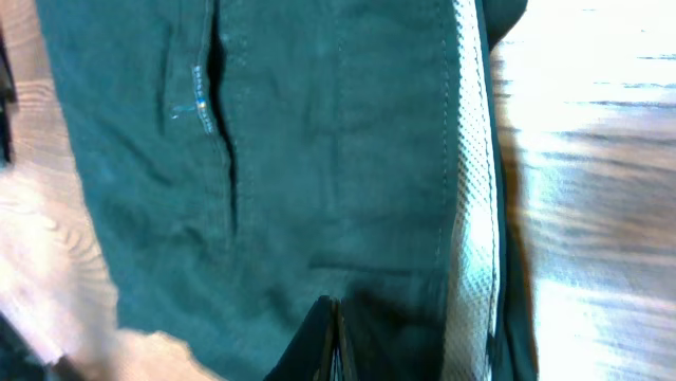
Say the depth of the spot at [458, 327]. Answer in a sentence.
The camera is 13.0 cm from the spot at [458, 327].
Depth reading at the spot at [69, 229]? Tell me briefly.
Somewhere near 37.4 cm.
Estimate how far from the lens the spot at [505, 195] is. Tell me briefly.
Somewhere near 11.8 cm.
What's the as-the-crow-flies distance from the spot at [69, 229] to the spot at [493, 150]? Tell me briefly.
About 43.7 cm apart.
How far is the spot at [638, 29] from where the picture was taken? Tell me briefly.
Around 9.4 cm.
